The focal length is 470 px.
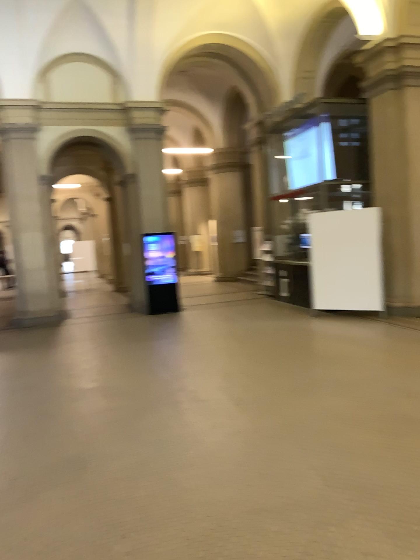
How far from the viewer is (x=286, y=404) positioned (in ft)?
14.0

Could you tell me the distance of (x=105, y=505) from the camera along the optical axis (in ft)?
9.40

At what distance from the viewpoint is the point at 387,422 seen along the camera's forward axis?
3.78m

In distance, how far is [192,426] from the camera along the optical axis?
3945 mm

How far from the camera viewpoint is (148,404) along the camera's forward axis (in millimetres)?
4527

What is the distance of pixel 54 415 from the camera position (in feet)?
14.5

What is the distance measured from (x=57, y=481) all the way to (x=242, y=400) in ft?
6.09

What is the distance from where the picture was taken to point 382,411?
13.1 ft

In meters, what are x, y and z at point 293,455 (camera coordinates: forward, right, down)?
(3.32, 0.60, 1.28)

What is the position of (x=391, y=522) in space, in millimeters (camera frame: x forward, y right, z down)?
(2502, 974, 1329)

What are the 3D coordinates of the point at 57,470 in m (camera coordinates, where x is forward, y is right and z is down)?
(3.37, -1.09, 1.41)

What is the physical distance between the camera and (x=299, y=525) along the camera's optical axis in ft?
8.32

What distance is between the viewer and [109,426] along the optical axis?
4.08m

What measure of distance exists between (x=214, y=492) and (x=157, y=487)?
1.24ft
